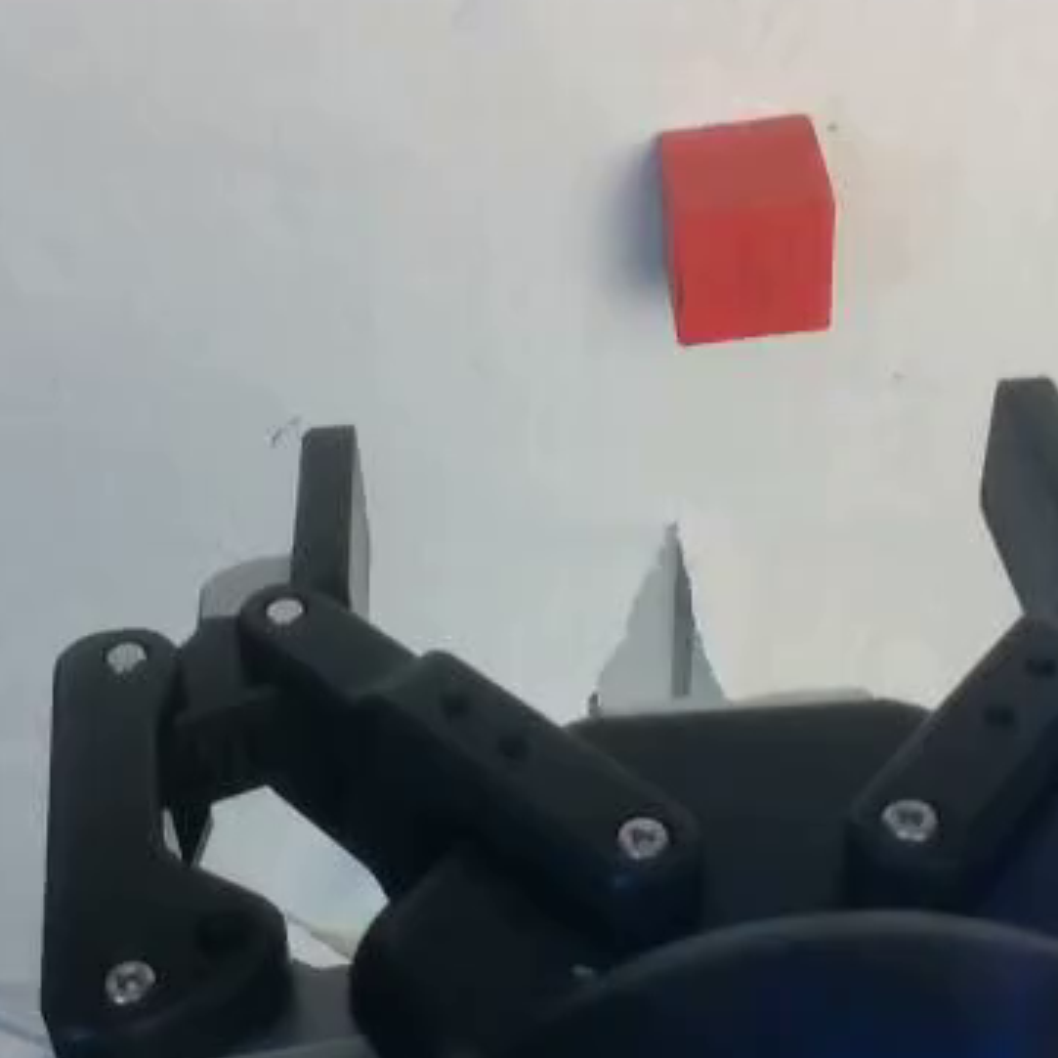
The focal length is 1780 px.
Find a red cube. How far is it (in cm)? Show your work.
Position in the image: (745, 227)
Endpoints: (738, 120), (762, 338)
Size in pixels = √((762 − 738)² + (338 − 120)²) = 219 px
Physical size ≈ 6.9 cm
Distance from the camera = focal length × physical size ÷ size in pixels = 1780 × 6.9 ÷ 219 = 56.1 cm
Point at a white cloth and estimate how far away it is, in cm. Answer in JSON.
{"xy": [104, 250], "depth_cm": 60.8}
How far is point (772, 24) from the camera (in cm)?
55.3
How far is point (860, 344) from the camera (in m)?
0.638
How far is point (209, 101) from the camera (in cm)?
56.9
